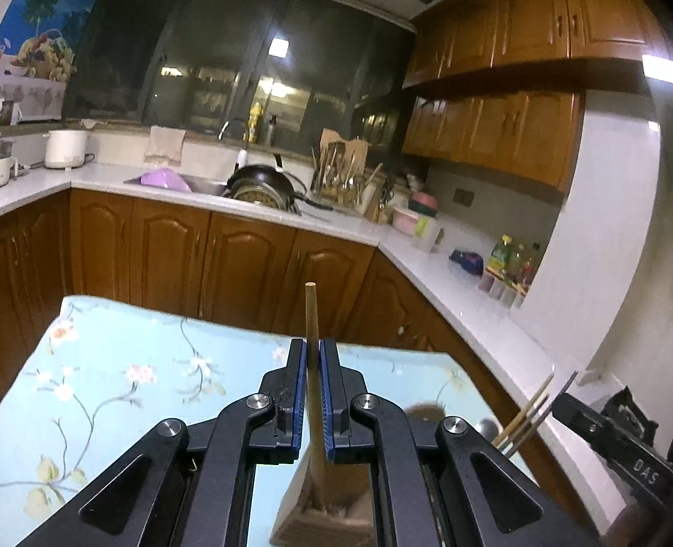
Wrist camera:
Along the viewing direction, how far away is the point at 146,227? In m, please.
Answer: 0.980 metres
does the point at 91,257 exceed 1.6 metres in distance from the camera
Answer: no
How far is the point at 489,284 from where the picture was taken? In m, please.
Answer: 1.013 metres
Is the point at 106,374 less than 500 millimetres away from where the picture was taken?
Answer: yes
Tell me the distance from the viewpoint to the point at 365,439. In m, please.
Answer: 0.066 metres
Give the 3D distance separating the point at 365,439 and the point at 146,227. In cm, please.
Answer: 122.5 centimetres
